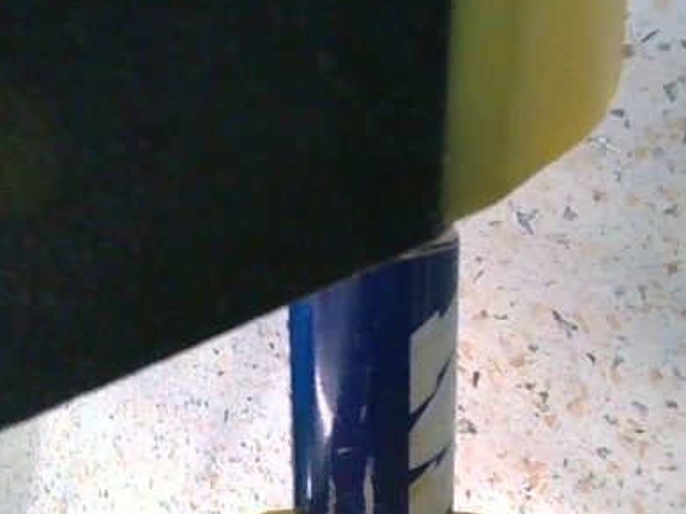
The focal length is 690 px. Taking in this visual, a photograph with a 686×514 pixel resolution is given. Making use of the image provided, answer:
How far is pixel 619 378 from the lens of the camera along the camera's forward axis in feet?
0.43

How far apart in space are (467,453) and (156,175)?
0.14m

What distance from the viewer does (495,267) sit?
155 mm

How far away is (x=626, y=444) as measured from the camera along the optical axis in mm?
131

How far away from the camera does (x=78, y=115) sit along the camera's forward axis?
0.04 meters

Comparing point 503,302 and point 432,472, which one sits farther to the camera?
point 503,302

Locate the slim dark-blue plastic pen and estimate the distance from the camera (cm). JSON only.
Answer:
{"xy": [370, 398], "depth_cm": 6.6}

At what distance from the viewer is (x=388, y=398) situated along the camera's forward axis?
66mm

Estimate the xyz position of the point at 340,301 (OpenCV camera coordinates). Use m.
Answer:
(0.000, 0.004, 0.065)

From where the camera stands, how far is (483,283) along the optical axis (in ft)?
0.52

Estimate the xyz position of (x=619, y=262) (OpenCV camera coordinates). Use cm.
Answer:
(5.4, 0.1, 13.3)

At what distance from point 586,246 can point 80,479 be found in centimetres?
27.0

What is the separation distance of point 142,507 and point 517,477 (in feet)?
0.59

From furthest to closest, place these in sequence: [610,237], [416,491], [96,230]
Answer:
1. [610,237]
2. [416,491]
3. [96,230]

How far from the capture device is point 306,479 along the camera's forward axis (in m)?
0.07

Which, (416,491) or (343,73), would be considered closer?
(343,73)

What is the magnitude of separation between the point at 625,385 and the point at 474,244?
1.82 inches

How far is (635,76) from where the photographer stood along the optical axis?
13.2 centimetres
